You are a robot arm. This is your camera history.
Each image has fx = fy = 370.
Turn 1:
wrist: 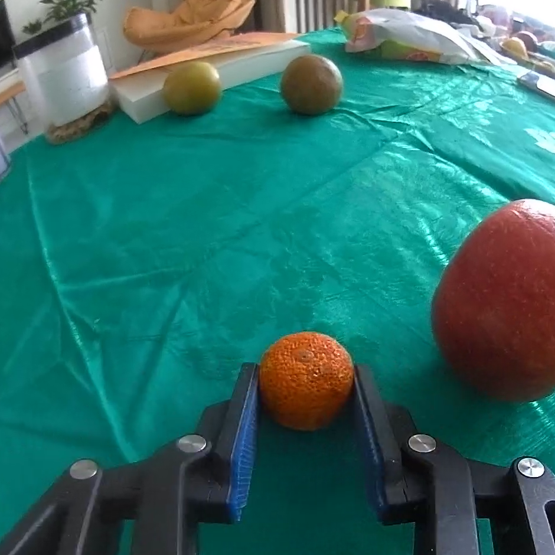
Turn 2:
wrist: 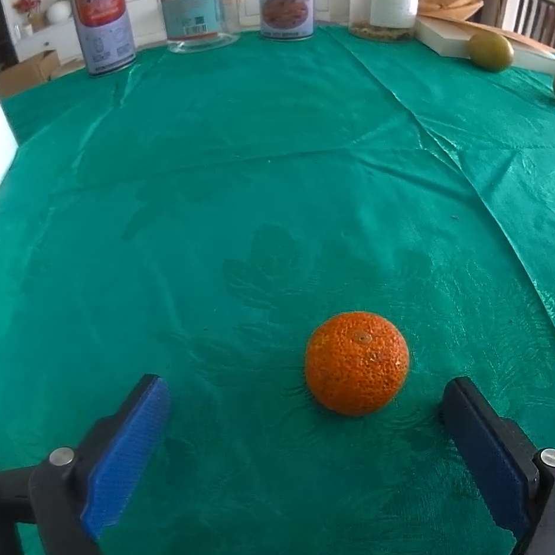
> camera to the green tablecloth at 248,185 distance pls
0.181 m
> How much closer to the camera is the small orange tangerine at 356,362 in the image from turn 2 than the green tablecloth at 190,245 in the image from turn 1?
0.078 m
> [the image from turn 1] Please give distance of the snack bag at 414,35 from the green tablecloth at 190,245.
0.357 m
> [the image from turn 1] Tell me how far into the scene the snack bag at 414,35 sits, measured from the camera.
0.334 m
